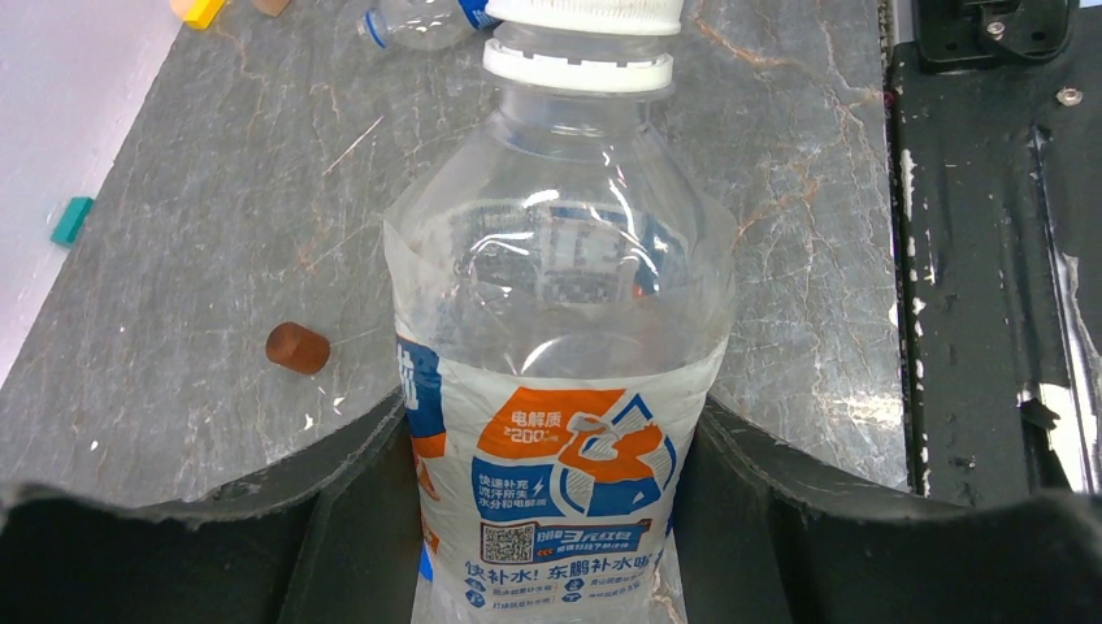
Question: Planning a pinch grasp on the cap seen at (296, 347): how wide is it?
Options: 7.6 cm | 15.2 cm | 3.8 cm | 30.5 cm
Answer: 3.8 cm

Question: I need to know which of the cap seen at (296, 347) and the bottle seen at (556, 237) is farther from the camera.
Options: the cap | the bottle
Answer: the cap

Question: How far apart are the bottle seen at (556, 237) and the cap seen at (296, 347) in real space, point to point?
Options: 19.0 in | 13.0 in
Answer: 13.0 in

